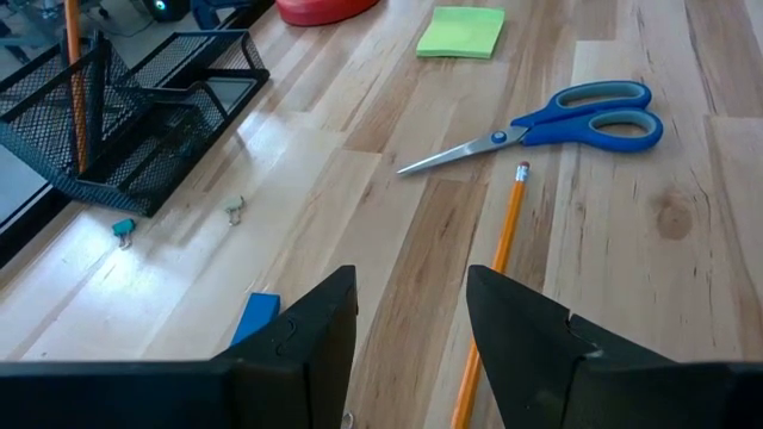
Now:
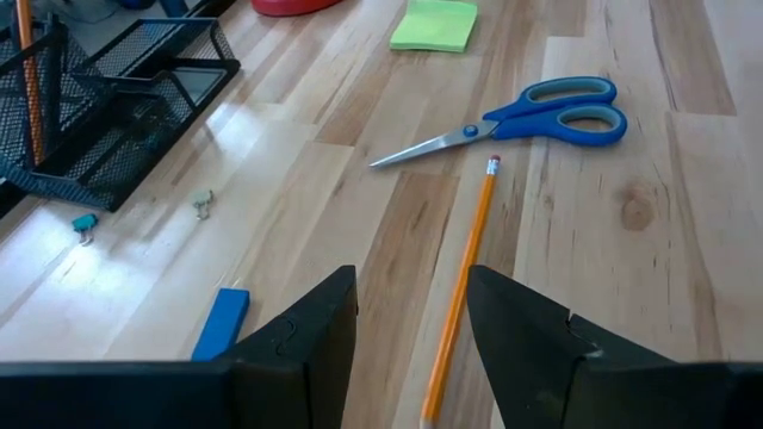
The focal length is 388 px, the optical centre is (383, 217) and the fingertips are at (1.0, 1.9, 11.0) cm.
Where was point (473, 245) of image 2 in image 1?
[502, 253]
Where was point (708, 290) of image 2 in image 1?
[755, 303]
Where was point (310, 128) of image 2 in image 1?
[338, 135]
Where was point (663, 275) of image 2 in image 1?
[704, 286]
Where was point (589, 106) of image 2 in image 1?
[622, 111]
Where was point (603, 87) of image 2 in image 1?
[637, 91]
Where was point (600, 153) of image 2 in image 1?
[633, 159]
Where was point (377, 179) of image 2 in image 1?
[404, 186]
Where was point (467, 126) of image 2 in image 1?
[496, 133]
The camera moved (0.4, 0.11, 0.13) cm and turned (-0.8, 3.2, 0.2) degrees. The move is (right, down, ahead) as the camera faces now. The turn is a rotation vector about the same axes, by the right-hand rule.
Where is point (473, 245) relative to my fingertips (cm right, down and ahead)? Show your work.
Same point in image 1: (502, 253)
Lens distortion: small
Corrected for the turn = (502, 253) rotated by (0.8, -3.2, -0.2) degrees = (479, 247)
Parallax in x = 479 - 473 = 6 px, too small to triangulate
Depth ≈ 23.6 cm
Right of the camera = (x - centre x) × depth / focal length = (473 - 383) × 23.6 / 388 = 5.5 cm
Down from the camera = (y - centre y) × depth / focal length = (245 - 217) × 23.6 / 388 = 1.7 cm
Offset = (right, down, depth) - fingertips = (5.5, 1.7, 23.6) - (1.0, 1.9, 11.0) = (4.5, -0.2, 12.6) cm
Would closing now pinch that exact spot? no
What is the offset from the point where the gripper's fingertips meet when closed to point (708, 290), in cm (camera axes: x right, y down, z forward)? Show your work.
Same point in image 1: (755, 303)
Lens distortion: small
Corrected for the turn = (755, 303) rotated by (0.8, -3.2, -0.2) degrees = (715, 292)
Parallax in x = 715 - 708 = 7 px, too small to triangulate
Depth ≈ 19.9 cm
Right of the camera ≈ 16.9 cm
Down from the camera ≈ 3.8 cm
Offset = (right, down, depth) - fingertips = (16.9, 3.8, 19.9) - (1.0, 1.9, 11.0) = (15.9, 1.9, 8.9) cm
Would closing now pinch that exact spot? no
